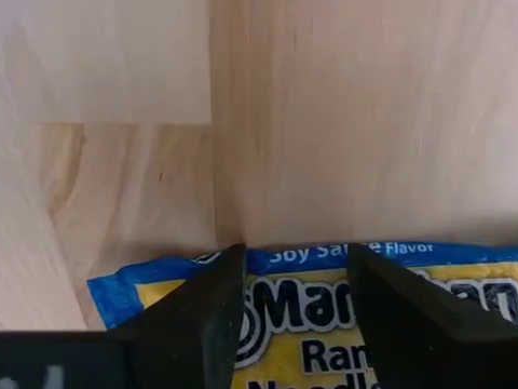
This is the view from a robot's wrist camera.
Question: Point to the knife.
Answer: I'd need a view that shows the knife, and this one doesn't.

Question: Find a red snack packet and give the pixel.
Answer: The camera can't see the red snack packet from here.

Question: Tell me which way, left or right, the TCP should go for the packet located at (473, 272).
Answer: From what I can see, right.

